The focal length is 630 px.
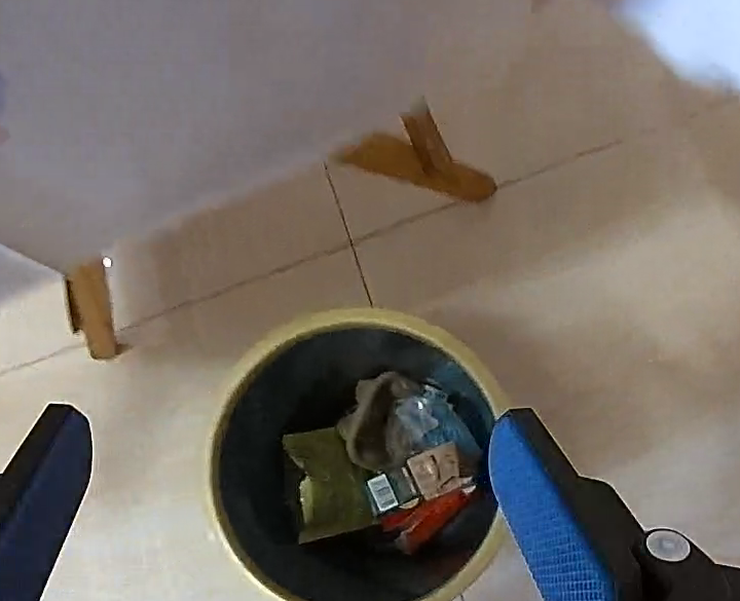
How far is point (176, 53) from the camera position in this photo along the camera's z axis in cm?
14.4

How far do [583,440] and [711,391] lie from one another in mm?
162

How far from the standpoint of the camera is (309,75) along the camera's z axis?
0.176 metres

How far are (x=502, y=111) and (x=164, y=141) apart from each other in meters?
0.655

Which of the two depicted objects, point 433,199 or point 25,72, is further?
point 433,199

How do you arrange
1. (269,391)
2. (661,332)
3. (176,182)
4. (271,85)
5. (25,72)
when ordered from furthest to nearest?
(661,332) → (269,391) → (176,182) → (271,85) → (25,72)

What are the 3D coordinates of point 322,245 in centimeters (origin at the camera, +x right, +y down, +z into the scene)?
(-5.8, -6.7, 76.4)

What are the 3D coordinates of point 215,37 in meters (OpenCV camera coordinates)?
(-0.038, -0.066, 0.144)

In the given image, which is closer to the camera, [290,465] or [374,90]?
[374,90]

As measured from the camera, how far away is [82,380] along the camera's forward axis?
77.6 centimetres

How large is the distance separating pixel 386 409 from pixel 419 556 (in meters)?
0.151

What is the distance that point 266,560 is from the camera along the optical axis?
508mm

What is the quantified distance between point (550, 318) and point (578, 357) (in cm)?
5.4

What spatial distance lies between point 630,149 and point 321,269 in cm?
41.2

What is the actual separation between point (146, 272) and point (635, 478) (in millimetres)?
654

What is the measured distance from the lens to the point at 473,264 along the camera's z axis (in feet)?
2.375

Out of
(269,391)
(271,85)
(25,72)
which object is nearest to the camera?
(25,72)

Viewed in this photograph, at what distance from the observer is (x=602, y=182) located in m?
0.715

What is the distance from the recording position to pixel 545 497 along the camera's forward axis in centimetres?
9.3

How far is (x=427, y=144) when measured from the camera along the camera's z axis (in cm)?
62.2

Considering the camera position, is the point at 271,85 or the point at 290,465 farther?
the point at 290,465

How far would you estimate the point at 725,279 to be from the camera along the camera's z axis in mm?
660

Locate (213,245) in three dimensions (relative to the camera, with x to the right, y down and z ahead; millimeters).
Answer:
(-200, -70, 789)
